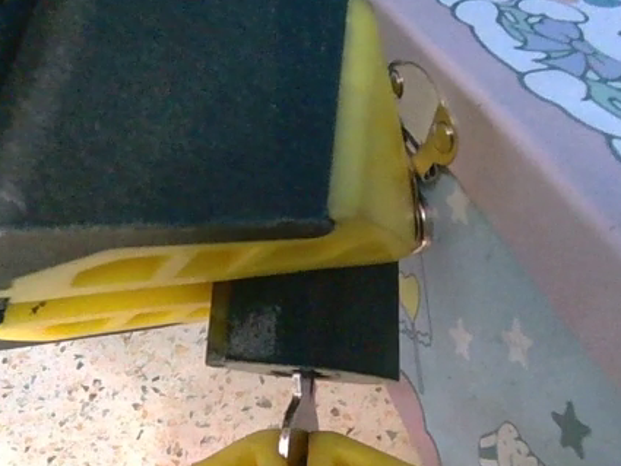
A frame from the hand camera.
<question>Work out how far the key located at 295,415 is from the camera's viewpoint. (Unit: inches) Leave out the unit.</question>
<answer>3.4</answer>
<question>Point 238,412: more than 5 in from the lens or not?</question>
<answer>Yes.</answer>
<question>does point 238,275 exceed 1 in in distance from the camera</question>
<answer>Yes.</answer>
